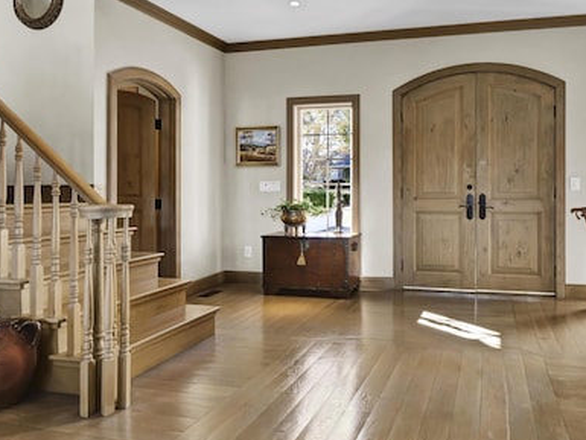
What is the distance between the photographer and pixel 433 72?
17.4 ft

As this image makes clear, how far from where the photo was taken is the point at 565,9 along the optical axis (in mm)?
4528

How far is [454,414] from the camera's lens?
2.50m

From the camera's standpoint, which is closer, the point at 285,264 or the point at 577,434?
the point at 577,434

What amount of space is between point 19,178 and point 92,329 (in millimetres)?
979

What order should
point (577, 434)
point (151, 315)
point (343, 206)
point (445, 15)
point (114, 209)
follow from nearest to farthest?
point (577, 434), point (114, 209), point (151, 315), point (445, 15), point (343, 206)

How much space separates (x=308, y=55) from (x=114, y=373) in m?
4.22

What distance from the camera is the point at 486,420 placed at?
241 cm

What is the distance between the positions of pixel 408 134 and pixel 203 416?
3805mm

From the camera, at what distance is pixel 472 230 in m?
5.24

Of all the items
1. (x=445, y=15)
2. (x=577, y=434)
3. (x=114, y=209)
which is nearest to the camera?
(x=577, y=434)

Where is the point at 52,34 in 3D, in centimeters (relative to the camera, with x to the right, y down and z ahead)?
(-190, -151, 431)

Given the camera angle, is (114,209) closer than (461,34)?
Yes

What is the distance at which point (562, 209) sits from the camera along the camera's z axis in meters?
4.85

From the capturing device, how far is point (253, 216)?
6.24 m

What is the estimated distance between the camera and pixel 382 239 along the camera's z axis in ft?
18.5

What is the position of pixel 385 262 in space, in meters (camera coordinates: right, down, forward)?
(1.07, 0.48, 5.64)

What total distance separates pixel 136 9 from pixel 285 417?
393 centimetres

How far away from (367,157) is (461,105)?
3.91 feet

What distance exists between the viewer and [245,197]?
6279 millimetres

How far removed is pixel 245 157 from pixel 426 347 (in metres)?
3.48

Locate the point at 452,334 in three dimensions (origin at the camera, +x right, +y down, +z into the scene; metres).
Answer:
(1.27, 0.90, 3.90)

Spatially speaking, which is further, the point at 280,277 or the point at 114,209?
the point at 280,277
